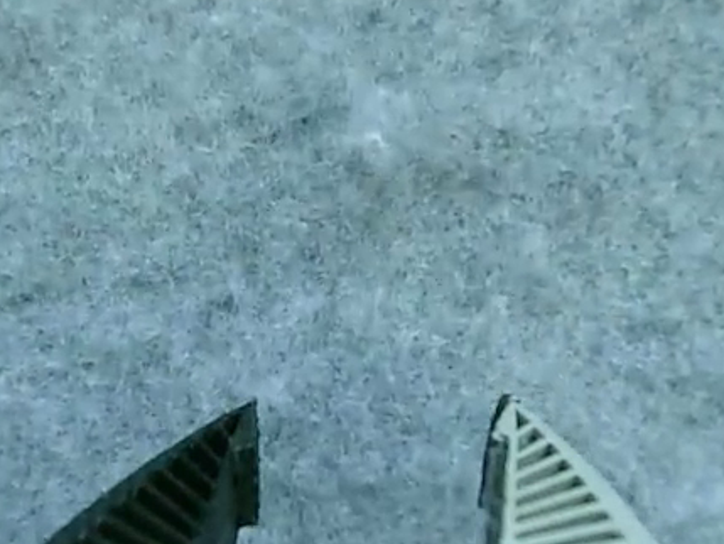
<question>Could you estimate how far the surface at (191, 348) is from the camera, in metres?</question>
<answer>0.14</answer>
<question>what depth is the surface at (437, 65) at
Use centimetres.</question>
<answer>15</answer>
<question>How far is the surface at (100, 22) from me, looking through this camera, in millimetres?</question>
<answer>147</answer>
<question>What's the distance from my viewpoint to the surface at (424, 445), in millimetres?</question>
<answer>140</answer>
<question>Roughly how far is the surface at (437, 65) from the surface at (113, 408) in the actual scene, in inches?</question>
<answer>4</answer>
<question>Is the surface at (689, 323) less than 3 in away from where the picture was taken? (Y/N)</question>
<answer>N.</answer>
